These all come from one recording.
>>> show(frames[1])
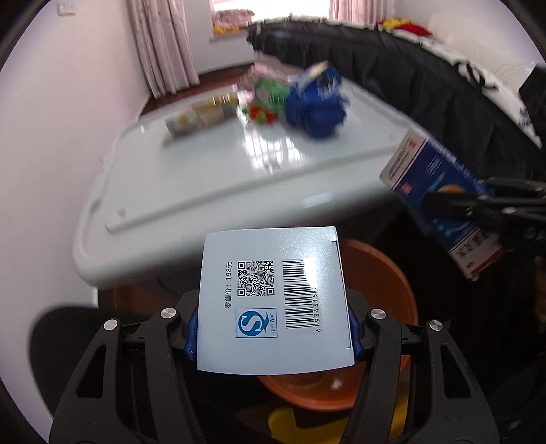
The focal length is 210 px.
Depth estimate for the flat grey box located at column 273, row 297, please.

~75 mm

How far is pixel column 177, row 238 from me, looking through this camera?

~212 mm

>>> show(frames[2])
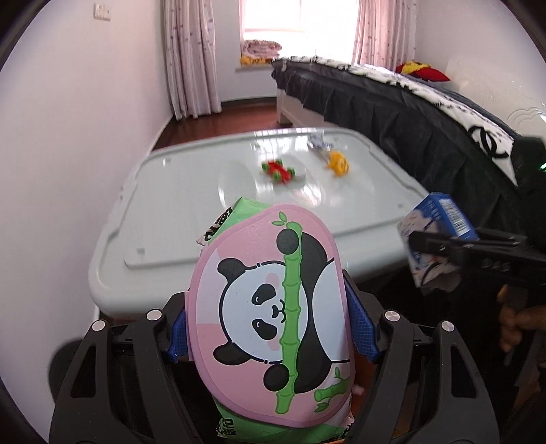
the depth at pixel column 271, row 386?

~66 mm

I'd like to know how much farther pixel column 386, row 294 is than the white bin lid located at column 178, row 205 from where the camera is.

~175 mm

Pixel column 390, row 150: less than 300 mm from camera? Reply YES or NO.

NO

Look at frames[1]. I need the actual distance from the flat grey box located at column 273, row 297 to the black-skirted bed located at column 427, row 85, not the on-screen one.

~486 mm

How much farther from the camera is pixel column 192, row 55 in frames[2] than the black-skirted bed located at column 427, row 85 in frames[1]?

1090 mm

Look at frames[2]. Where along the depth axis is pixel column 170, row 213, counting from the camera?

~335 mm

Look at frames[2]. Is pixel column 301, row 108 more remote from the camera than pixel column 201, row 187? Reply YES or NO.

YES

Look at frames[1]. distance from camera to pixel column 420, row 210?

~114 mm

